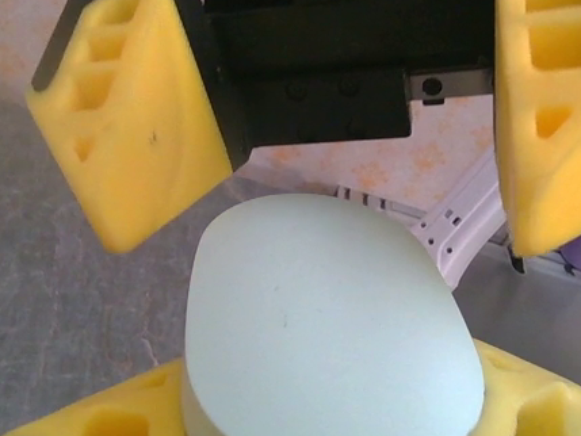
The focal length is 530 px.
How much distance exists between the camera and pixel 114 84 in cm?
10.7

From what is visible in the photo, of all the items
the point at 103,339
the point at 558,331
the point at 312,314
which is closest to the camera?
the point at 312,314

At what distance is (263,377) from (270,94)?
109 mm

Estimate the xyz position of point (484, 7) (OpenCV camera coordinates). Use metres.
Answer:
(0.050, -0.055, 0.132)

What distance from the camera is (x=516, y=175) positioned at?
2.99 inches

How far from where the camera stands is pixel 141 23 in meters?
0.114

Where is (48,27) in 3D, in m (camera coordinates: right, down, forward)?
(-0.340, -0.267, 0.740)

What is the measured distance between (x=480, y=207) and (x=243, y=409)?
0.433m

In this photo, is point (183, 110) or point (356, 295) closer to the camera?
point (356, 295)

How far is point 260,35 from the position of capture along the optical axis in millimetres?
150

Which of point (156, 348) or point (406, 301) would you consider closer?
point (406, 301)

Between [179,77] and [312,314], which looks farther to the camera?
[179,77]

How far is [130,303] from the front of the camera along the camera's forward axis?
567 millimetres

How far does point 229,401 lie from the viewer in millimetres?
63

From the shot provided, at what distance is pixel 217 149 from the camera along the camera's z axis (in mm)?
145

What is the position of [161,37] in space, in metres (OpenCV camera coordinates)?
(-0.029, -0.040, 0.117)

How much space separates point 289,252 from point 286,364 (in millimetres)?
21

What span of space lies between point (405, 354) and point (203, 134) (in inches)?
3.37

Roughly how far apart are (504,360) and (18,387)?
1.599ft

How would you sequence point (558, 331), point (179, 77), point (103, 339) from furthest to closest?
1. point (558, 331)
2. point (103, 339)
3. point (179, 77)

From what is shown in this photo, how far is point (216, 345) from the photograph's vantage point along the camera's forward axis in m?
0.069

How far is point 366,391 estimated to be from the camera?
0.066m
